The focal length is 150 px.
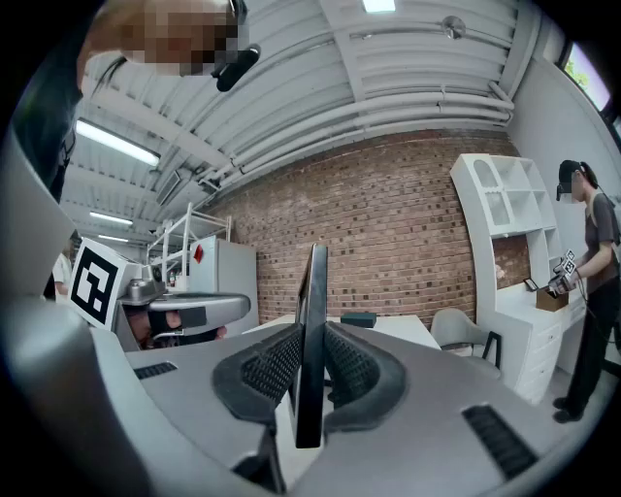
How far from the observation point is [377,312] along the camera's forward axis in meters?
1.169

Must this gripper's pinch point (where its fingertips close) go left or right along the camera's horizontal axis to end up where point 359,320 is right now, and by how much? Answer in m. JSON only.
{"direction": "right", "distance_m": 0.351}

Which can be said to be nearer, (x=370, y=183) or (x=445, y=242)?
(x=445, y=242)

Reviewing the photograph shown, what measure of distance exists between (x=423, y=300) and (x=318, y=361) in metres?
1.371

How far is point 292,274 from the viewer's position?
61.35 inches

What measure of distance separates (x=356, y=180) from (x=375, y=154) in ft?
1.269

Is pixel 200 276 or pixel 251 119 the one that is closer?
pixel 200 276

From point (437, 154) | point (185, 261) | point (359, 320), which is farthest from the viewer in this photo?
point (185, 261)

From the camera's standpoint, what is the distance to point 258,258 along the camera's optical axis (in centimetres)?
178.3

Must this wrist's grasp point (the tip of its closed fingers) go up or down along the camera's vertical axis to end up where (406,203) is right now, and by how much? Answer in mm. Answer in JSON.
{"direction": "up", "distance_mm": 470}

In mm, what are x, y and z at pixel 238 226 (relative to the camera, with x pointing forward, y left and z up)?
(2034, 1095, 319)

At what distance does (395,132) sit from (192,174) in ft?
10.088

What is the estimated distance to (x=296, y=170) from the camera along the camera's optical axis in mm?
1752

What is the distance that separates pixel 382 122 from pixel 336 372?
6.475 ft

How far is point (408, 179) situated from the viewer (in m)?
1.208

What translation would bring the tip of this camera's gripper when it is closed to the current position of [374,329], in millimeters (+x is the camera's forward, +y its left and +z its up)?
(781, -430, -504)

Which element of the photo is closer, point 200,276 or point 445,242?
point 445,242

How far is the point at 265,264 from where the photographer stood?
172.6cm

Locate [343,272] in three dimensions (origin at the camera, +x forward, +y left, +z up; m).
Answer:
(1.343, -0.297, -0.225)

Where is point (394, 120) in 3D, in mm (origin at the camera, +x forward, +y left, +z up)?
(1152, -880, 1362)

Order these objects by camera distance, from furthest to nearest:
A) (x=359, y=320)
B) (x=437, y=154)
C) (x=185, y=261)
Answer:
(x=185, y=261), (x=437, y=154), (x=359, y=320)

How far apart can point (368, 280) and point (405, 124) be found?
1680 mm

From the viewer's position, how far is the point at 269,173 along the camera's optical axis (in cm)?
194.6

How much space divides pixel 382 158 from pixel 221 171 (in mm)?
2042

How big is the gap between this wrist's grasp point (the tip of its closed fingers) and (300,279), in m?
1.439

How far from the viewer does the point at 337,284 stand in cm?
135.1

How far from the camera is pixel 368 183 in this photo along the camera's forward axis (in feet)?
4.486
